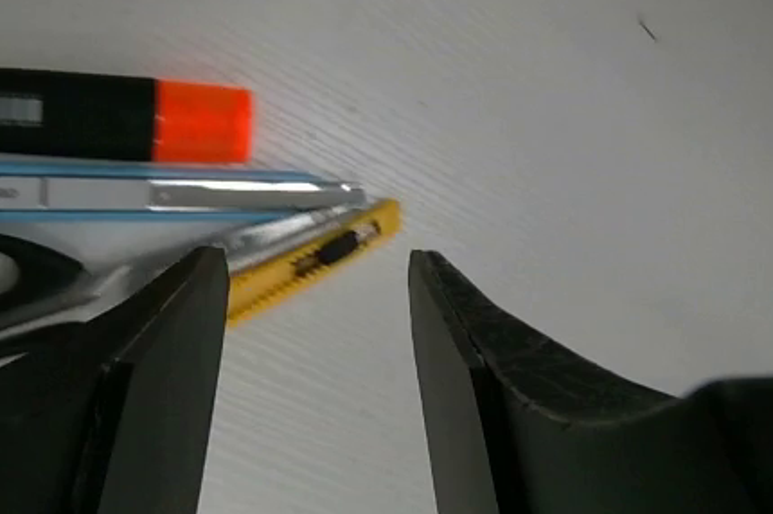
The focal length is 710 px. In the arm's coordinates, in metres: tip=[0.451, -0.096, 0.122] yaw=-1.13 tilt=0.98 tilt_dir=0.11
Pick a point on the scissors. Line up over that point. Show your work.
Scissors: at (53, 297)
Going straight down, the gripper lands at: (193, 237)
Error right in the image ~ -0.046 m
Error up in the image ~ -0.017 m
Image right, in the arm's axes = (cos(yaw), sin(yaw)) = (cos(-1.13), sin(-1.13)) = (0.427, -0.904)
Image up, in the arm's axes = (-sin(yaw), cos(yaw)) = (0.904, 0.427)
Move = error right * image right + error up * image up = -0.046 * (0.427, -0.904) + (-0.017) * (0.904, 0.427) = (-0.035, 0.034) m
Goal = tip + move = (0.451, -0.096) + (-0.035, 0.034) = (0.416, -0.062) m
Length of the move = sqrt((-0.035)**2 + 0.034**2) = 0.049 m
Lined up before the move (within 0.02 m)? 0.049 >= 0.02, so no
